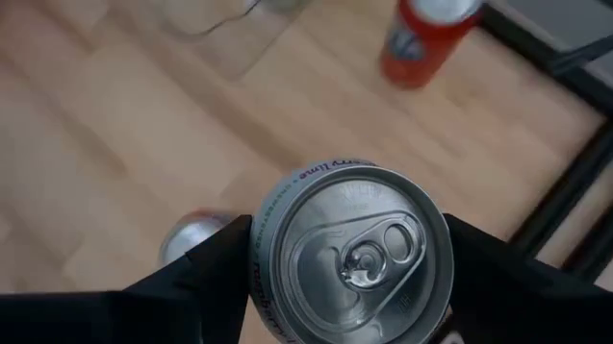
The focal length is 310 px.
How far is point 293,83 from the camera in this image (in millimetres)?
368

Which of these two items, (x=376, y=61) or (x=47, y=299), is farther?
(x=376, y=61)

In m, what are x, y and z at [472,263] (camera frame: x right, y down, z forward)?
(0.041, 0.023, 0.077)

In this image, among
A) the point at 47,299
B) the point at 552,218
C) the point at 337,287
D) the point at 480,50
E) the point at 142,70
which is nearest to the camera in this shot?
the point at 47,299

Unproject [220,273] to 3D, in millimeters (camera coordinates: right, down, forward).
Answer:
(-19, 22, 69)

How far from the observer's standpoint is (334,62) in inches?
14.42

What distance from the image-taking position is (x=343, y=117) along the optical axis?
35.7 centimetres

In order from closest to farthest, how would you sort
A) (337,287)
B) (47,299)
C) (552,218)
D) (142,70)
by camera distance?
1. (47,299)
2. (337,287)
3. (552,218)
4. (142,70)

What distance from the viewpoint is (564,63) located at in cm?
33.7

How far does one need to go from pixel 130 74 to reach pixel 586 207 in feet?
1.754

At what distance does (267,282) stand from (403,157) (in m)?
0.294

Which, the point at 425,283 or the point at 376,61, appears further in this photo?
the point at 376,61

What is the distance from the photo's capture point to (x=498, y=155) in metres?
0.336

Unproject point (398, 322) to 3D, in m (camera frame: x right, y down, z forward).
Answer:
(0.025, 0.041, 0.084)

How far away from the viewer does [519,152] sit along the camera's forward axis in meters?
0.334

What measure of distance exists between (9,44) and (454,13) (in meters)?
0.529

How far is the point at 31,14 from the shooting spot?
410 millimetres

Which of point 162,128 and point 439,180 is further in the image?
point 162,128

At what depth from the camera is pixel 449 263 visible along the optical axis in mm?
87

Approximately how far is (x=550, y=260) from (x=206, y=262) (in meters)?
0.368

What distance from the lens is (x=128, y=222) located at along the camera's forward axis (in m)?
0.363

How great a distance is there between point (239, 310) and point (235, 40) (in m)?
0.365

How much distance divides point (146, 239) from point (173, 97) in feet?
0.560
